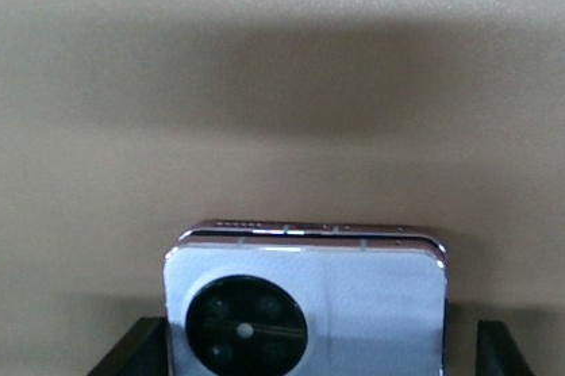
Question: What's the fingertip-to-target distance if the target is the glossy lilac phone at pixel 304,337 (inches)? Answer in a sentence.
Answer: The gap between the jaw tips and the glossy lilac phone at pixel 304,337 is about 1.0 inches.

